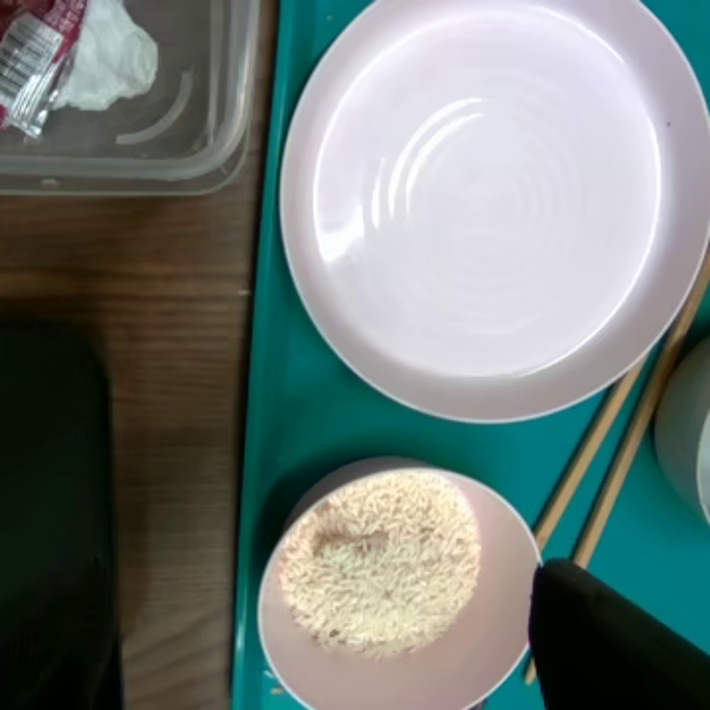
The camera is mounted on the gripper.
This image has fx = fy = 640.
**With the glossy pale bowl at (434, 679) as the reference, is the white plate at (501, 178) down or up on screen?**
Up.

**The white plate at (501, 178): move left or right to align with the gripper?**
Left.

**Which lateral side of the fingertips, as seen in the photo, is the glossy pale bowl at (434, 679) on?**
Right.

